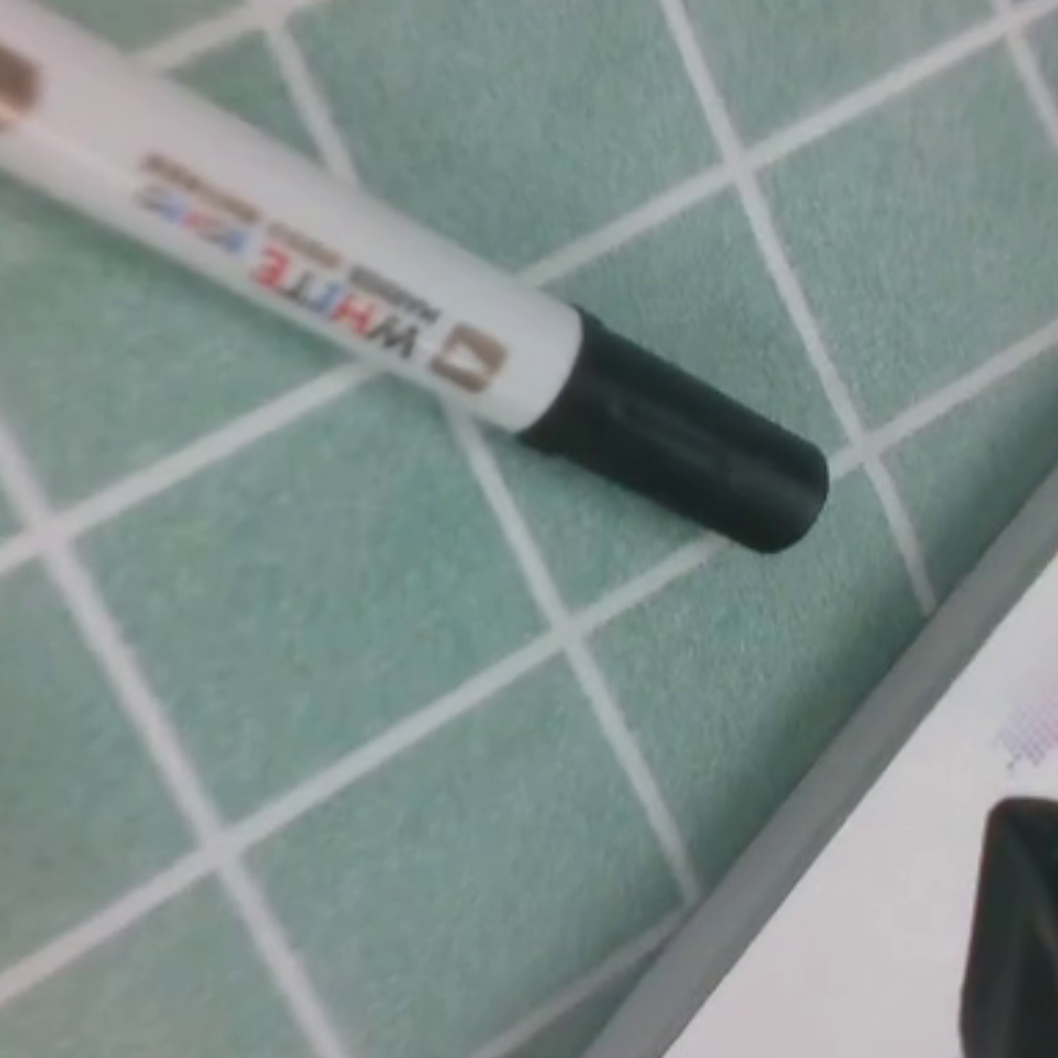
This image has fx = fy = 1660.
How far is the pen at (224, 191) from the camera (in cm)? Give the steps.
True span ≈ 1.6 cm
Edge pixels: (187, 265), (256, 131)
Apparent span = √((256 - 187)² + (265 - 131)²) = 151 px
Depth = focal length × true span / apparent span = 1660 × 1.6 / 151 = 17.6 cm
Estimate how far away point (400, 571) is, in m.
0.191
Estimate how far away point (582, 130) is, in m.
0.202
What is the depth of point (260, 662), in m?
0.185
